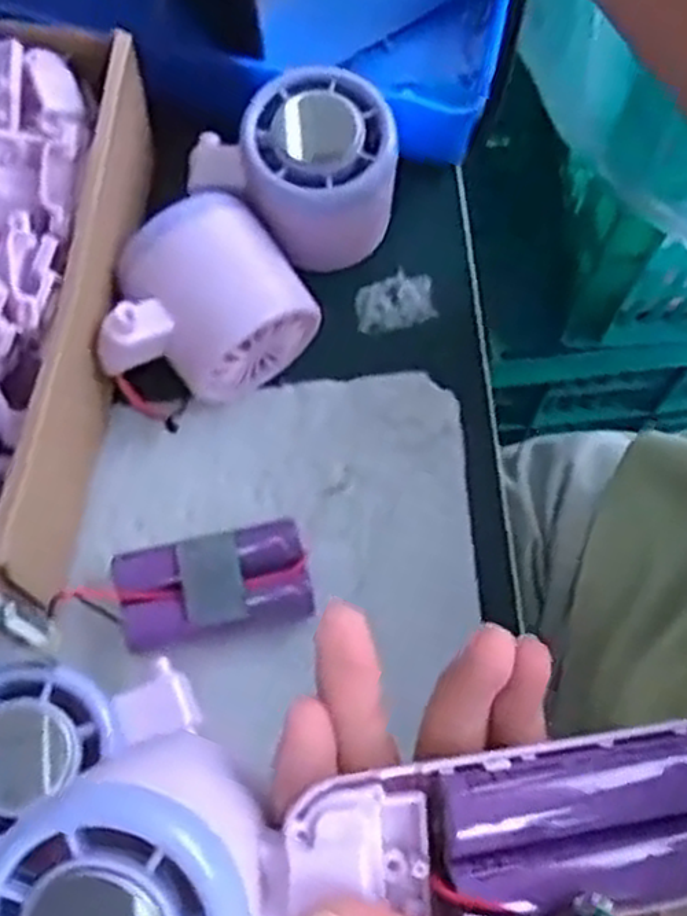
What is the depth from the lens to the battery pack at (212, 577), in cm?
34.0
